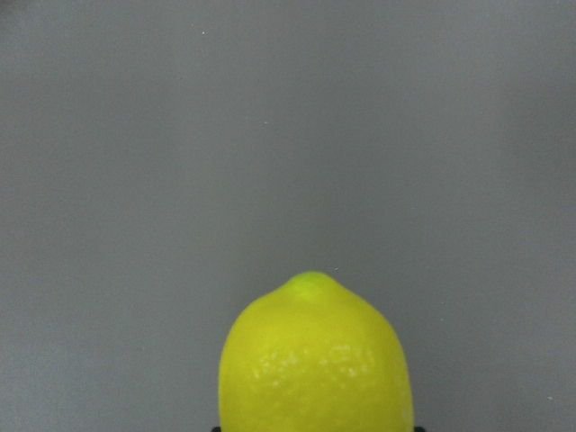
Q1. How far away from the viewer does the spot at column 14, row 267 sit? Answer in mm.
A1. That's 355 millimeters.

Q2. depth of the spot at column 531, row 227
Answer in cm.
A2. 34 centimeters or so.

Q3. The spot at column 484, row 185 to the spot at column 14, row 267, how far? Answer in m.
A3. Estimated: 0.40 meters.

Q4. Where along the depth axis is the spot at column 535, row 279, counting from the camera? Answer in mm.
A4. About 345 millimeters from the camera.

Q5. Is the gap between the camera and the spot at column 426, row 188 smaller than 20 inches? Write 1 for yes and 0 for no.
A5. 1

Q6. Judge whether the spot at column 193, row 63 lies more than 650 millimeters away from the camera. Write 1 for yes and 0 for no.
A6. 0

